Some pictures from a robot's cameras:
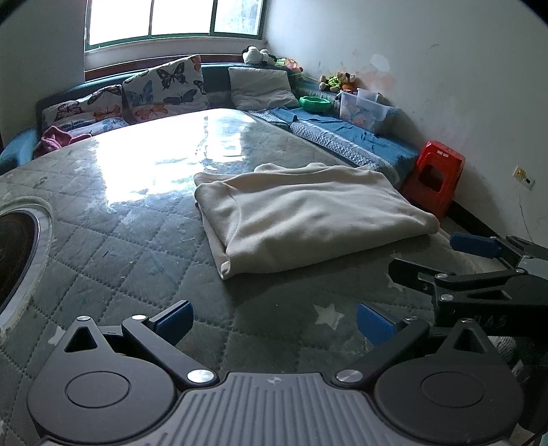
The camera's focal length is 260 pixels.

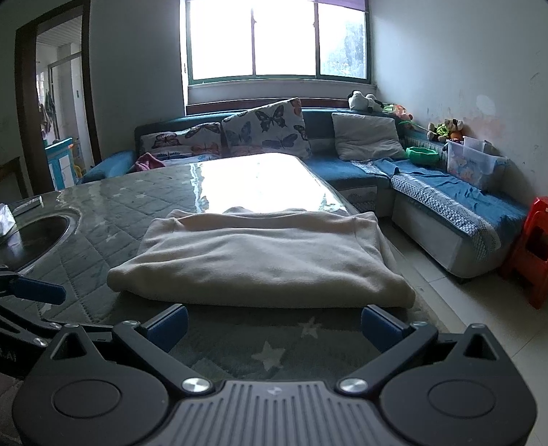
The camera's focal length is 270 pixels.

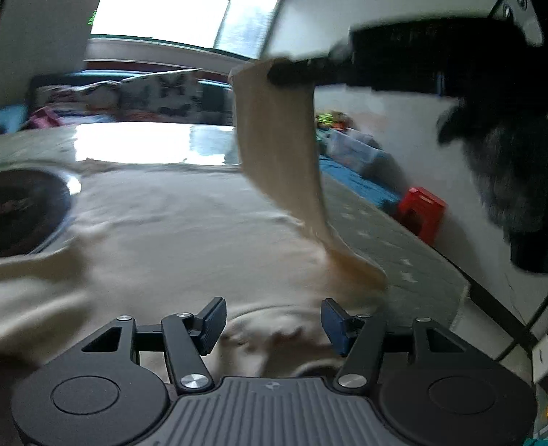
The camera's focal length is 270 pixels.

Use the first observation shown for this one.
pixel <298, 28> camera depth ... 2051 millimetres
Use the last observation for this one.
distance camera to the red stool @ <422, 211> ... 1657 millimetres
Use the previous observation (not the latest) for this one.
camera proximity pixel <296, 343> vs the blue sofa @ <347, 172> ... pixel <296, 343>
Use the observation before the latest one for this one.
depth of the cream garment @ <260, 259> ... 254 millimetres
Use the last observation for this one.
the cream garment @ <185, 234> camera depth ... 248 millimetres
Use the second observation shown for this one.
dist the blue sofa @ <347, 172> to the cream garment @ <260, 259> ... 1568 millimetres
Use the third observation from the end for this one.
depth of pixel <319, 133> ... 1581 millimetres
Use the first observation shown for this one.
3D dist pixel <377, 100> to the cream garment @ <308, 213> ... 1885 millimetres
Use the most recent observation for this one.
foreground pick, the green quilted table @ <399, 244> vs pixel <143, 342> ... pixel <143, 342>
